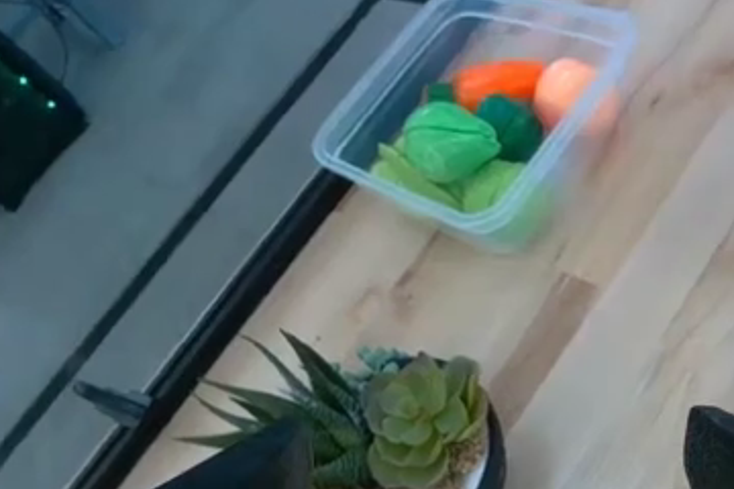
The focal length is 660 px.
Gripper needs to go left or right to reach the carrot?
right
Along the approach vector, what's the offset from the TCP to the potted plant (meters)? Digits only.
0.186
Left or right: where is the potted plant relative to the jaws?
left
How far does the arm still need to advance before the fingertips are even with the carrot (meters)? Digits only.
0.388
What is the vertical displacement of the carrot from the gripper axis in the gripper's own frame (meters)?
up by 0.061
